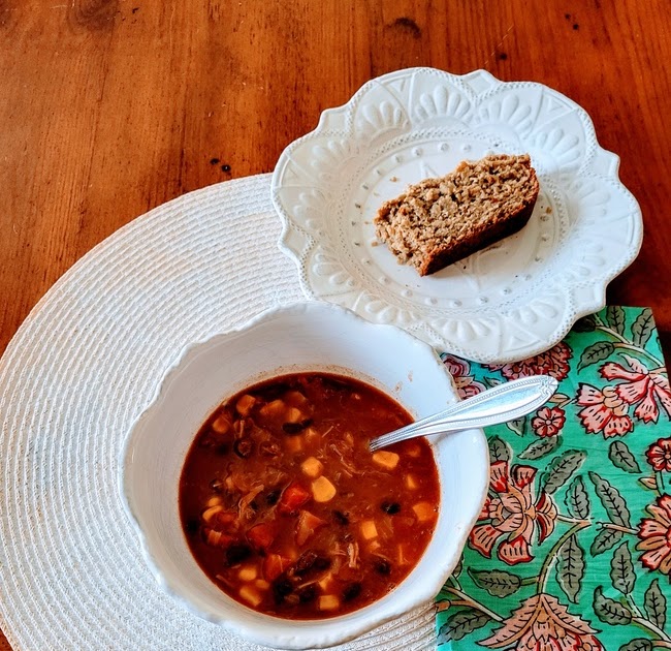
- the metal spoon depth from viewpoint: 0.508 m
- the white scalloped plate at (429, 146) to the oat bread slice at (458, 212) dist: 0.055 m
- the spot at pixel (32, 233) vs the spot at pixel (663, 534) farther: the spot at pixel (32, 233)
